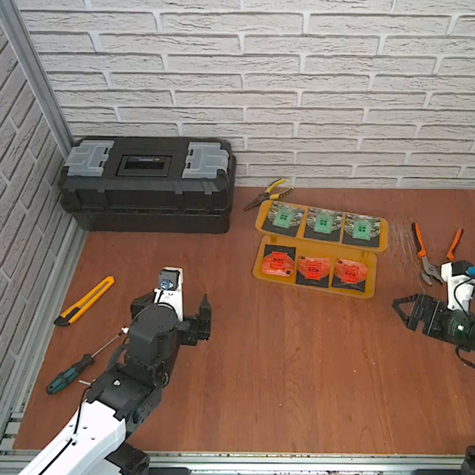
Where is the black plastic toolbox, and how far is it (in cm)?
(161, 184), 100.9 cm
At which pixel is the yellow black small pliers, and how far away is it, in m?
(272, 192), 1.219 m
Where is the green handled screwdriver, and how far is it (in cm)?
(73, 371), 86.9 cm
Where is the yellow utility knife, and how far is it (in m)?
(96, 294), 0.997 m
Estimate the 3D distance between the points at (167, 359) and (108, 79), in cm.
70.4
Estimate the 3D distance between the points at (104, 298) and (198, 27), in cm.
64.6
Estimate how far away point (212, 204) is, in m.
1.02
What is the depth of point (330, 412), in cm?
85.0
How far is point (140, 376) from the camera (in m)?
0.62
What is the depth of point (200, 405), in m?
0.85
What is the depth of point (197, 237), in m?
1.12
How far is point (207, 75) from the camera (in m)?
1.00
